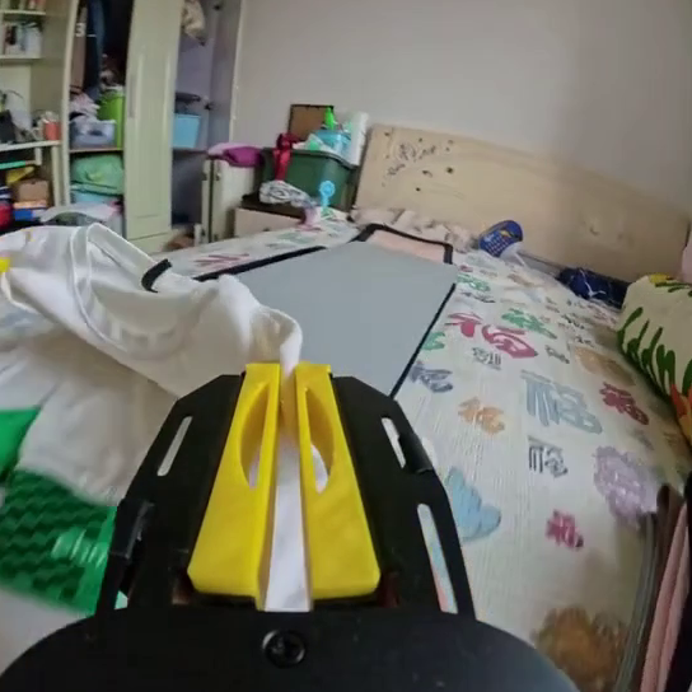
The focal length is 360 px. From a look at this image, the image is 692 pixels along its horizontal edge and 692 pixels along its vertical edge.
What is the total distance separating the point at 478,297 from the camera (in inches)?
77.90

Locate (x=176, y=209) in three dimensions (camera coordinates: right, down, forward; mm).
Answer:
(-2686, -2287, 5181)

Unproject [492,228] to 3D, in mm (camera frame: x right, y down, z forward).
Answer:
(1667, -1312, 3795)

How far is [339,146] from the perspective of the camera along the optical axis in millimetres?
3955

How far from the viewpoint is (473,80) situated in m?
3.41

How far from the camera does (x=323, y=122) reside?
4.12 metres

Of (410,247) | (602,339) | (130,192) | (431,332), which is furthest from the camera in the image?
(130,192)

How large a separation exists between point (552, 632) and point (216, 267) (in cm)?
182.6

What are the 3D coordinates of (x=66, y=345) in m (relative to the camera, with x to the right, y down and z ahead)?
(-0.686, -0.013, 0.711)

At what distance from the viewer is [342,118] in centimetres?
415.5

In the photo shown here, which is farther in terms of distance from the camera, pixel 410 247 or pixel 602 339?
pixel 410 247

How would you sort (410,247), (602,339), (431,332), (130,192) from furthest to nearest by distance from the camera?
(130,192)
(410,247)
(602,339)
(431,332)

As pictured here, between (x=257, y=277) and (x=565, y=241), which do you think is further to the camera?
(x=565, y=241)

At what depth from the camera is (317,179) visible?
3909 millimetres

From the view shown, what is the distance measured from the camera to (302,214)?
3706mm

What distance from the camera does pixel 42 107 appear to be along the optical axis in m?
2.85

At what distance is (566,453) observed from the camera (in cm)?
80.7

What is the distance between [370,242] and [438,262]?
2.225 feet

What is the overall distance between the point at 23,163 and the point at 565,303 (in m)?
5.60

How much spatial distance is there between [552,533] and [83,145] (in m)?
5.35

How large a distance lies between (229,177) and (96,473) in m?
4.58

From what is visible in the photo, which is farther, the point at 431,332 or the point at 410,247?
the point at 410,247

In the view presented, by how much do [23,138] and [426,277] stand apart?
4.81 meters
